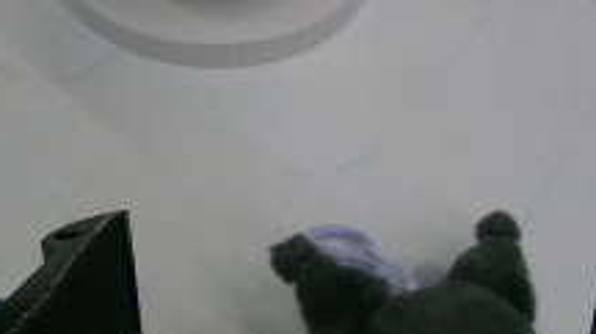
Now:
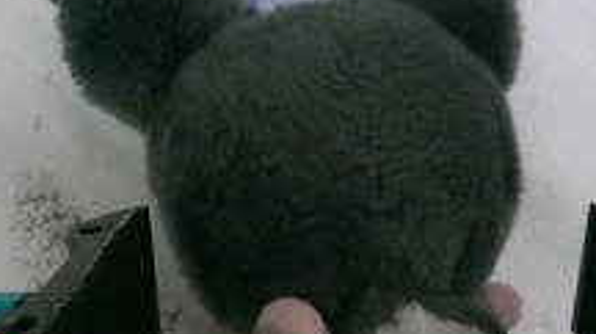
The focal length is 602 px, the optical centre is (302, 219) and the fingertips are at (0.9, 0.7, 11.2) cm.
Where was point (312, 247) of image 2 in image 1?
out of view
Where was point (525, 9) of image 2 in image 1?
[535, 281]
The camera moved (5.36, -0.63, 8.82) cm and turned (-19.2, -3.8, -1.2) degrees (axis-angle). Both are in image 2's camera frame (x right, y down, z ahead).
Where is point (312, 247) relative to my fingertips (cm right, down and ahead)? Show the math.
Same point in image 1: out of view, so can't triangulate
Estimated depth ≈ 8.3 cm
Right of the camera = (x − centre x) × depth / focal length = (312 − 302) × 8.3 / 602 = 0.1 cm
Down from the camera = (y − centre y) × depth / focal length = (247 − 219) × 8.3 / 602 = 0.4 cm
Offset = (right, down, depth) − fingertips = (0.1, 0.4, 8.3) − (0.9, 0.7, 11.2) = (-0.8, -0.3, -2.9) cm
Is that point where the fingertips would close? maybe
